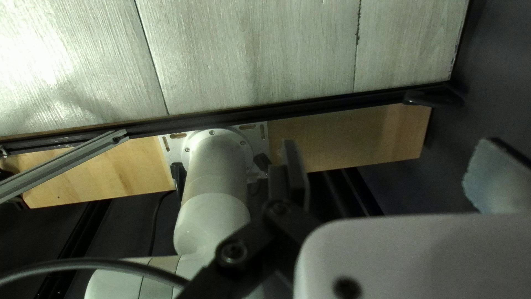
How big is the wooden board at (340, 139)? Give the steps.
Physical span ≈ 28.5 cm
Endpoints: (270, 149), (425, 128)
Span in the image = √((425 − 270)² + (149 − 128)²) = 156 px
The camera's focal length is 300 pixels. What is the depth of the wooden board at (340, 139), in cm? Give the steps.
Depth = focal length × physical span ÷ span in the image = 300 × 28.5 ÷ 156 = 54.8 cm
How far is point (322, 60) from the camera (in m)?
0.46
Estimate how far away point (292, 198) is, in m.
0.11
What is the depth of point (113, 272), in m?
0.29
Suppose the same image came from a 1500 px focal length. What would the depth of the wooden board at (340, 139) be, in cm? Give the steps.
Depth = focal length × physical span ÷ span in the image = 1500 × 28.5 ÷ 156 = 274.0 cm
